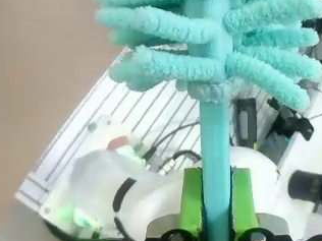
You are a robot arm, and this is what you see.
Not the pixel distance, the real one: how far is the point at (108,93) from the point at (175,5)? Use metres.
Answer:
0.649 m
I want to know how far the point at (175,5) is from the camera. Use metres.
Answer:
0.104 m
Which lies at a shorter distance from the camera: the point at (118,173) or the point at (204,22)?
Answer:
the point at (204,22)
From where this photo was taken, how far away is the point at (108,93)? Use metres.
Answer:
0.743 m
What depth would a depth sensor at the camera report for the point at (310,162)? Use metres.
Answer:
0.957 m
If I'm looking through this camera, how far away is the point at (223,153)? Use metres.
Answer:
0.120 m
